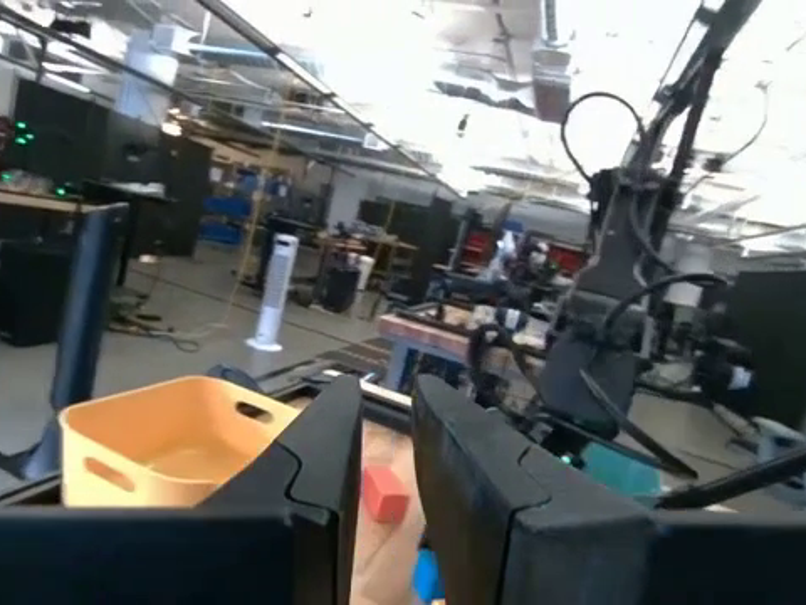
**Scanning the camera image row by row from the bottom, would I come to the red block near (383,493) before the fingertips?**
yes

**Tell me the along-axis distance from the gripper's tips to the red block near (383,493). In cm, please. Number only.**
33.8

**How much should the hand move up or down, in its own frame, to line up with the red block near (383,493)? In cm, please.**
29.4 down

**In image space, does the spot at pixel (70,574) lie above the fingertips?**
no

